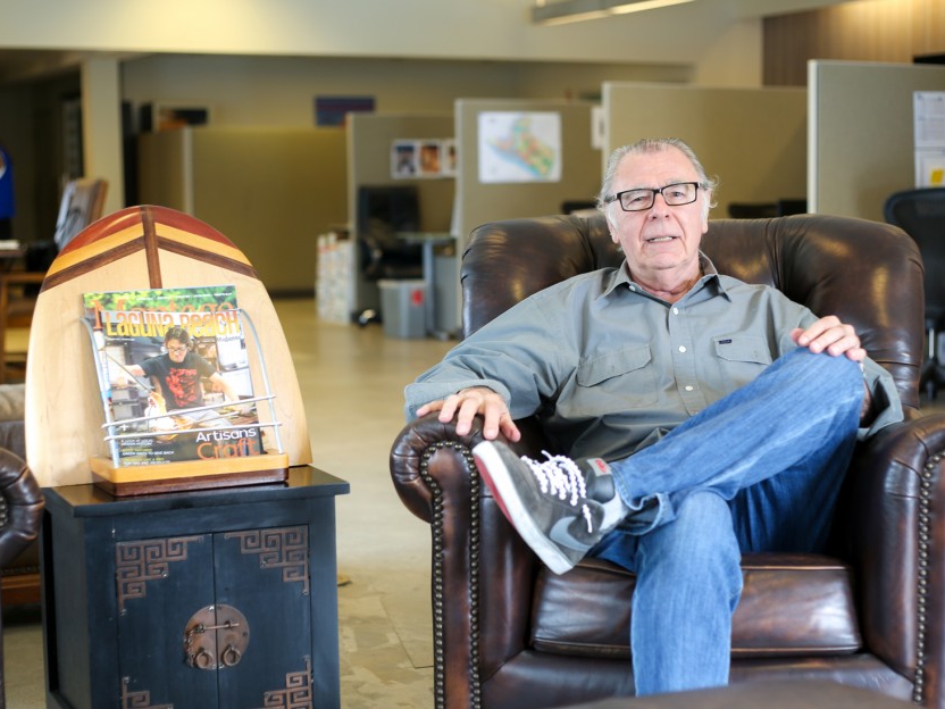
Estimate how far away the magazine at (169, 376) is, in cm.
203.7
